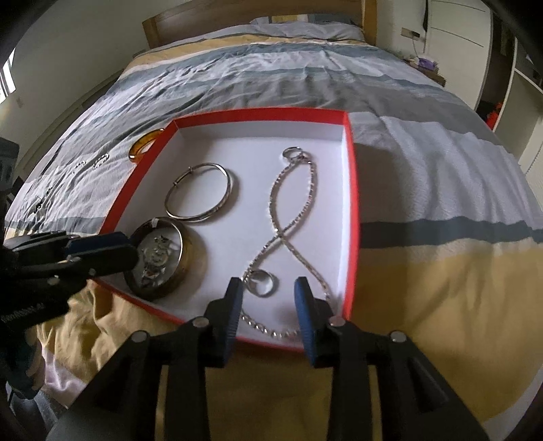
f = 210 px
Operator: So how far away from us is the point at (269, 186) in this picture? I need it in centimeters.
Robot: Its depth is about 18.4 cm.
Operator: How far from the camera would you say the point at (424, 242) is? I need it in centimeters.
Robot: 13.1 cm.
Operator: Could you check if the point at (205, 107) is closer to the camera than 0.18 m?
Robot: No
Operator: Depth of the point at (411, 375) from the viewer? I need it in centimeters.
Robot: Approximately 4.5 cm.
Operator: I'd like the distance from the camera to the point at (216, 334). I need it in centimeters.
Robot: Looks like 7.2 cm.
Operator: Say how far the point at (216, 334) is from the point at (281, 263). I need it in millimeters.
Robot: approx 83 mm
